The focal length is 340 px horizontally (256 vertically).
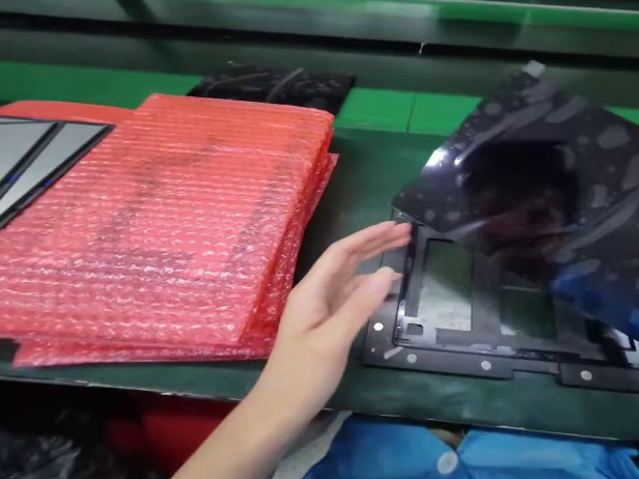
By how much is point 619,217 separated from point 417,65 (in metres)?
0.52

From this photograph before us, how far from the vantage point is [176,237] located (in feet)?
0.98

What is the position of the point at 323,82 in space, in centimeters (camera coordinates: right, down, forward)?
(-0.1, -32.9, 51.8)

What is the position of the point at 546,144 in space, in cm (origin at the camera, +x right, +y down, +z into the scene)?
(14.5, -7.9, 18.6)

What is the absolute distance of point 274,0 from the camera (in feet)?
2.53

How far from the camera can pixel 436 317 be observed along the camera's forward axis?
0.32m

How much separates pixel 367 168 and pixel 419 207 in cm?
18.5

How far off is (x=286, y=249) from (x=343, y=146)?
20.7 cm

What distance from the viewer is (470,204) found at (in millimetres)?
224

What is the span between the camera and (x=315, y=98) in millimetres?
497

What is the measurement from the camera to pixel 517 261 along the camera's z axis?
8.88 inches

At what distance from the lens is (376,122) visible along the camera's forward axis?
45.4 centimetres

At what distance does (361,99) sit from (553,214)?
40.1 centimetres

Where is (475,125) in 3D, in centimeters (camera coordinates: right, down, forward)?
(10.2, -10.0, 20.1)

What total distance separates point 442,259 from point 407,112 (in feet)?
0.98

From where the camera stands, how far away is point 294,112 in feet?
1.16

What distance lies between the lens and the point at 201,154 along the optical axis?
33.7cm
